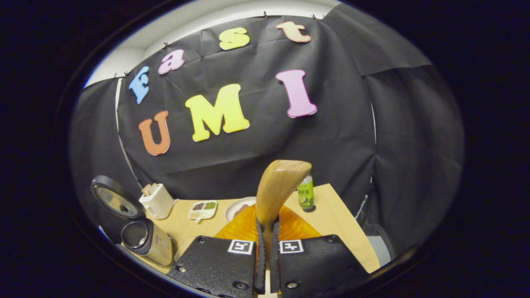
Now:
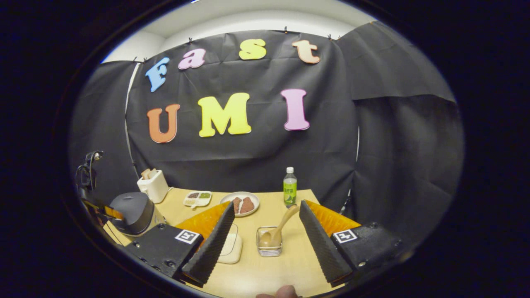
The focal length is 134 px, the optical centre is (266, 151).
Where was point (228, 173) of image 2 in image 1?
[234, 177]
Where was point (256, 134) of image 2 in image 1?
[256, 128]
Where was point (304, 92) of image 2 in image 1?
[302, 72]
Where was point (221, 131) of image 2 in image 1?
[216, 131]
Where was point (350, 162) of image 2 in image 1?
[369, 145]
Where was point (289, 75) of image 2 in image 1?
[281, 58]
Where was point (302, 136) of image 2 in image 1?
[310, 123]
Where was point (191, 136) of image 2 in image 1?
[186, 142]
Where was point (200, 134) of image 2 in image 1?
[194, 138]
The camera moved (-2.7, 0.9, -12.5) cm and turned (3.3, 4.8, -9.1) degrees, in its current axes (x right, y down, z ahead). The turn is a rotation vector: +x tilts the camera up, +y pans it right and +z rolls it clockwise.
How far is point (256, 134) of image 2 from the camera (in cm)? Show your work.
Same point in image 1: (256, 128)
Lens distortion: small
Without the rotation = (256, 128) rotated by (-3.3, -4.8, 9.1) degrees = (248, 134)
Disparity in x = 248 - 256 = -8 px, too small to triangulate
Estimated depth: about 81.6 cm
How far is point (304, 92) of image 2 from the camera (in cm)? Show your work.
Same point in image 1: (302, 72)
Lens distortion: too large to triangulate
Estimated depth: about 76.5 cm
